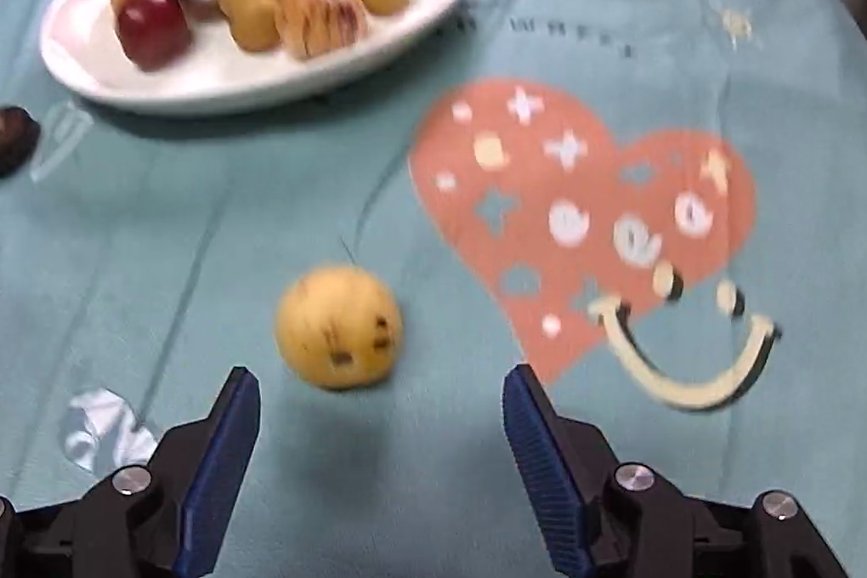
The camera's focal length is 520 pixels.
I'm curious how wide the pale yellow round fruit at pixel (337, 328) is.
3.8 centimeters.
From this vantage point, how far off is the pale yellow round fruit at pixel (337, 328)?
14.7 centimeters.
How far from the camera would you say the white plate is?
26.6 centimeters.
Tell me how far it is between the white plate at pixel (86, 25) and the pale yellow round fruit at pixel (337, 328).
26.3 centimeters.
